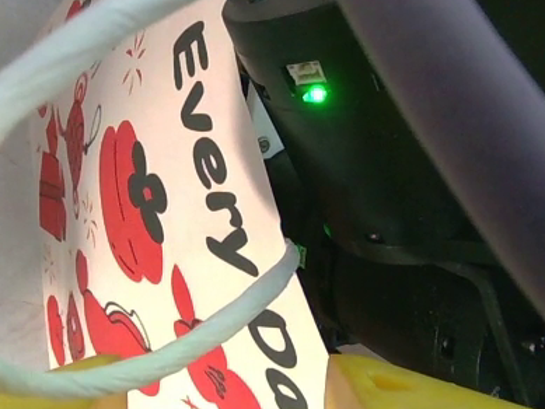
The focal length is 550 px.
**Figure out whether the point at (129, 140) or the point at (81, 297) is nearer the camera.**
point at (129, 140)

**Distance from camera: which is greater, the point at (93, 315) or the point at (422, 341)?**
point at (93, 315)

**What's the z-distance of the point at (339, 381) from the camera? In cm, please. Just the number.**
8.7

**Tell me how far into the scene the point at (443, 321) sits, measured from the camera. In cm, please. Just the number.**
13.4

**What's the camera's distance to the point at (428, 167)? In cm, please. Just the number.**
10.6

